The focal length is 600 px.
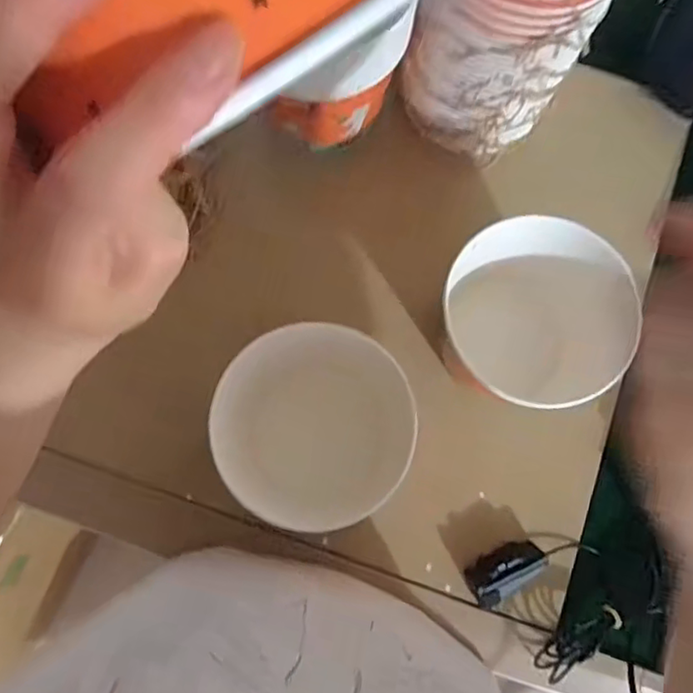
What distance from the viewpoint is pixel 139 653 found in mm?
299

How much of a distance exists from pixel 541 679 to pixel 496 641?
50mm

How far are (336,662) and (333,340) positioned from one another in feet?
0.798

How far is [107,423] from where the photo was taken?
1.890 feet

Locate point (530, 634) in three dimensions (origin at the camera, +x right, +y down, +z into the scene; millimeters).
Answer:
(177, 277, 574)

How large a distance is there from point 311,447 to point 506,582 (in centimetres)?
22.7

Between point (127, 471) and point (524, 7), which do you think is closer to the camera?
point (524, 7)

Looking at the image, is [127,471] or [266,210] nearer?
[127,471]

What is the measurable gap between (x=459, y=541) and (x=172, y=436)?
0.307 m

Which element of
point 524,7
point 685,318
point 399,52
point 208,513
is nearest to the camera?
point 524,7

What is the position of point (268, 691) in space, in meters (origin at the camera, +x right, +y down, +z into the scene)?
(-0.038, 0.168, 0.289)

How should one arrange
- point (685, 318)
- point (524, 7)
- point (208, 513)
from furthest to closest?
point (685, 318) → point (208, 513) → point (524, 7)

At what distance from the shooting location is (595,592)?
1.884 ft

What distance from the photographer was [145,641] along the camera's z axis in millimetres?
312

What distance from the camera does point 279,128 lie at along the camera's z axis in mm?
620

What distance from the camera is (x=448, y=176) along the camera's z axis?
2.204 feet

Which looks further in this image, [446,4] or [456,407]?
[456,407]

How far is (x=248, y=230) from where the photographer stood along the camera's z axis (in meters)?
0.649

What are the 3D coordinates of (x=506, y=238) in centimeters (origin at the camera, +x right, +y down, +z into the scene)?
(13.7, -9.3, 51.3)

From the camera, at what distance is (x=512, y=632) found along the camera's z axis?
22.87 inches

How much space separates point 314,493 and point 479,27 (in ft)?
1.353

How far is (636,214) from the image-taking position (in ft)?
2.381

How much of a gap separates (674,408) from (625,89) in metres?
0.398
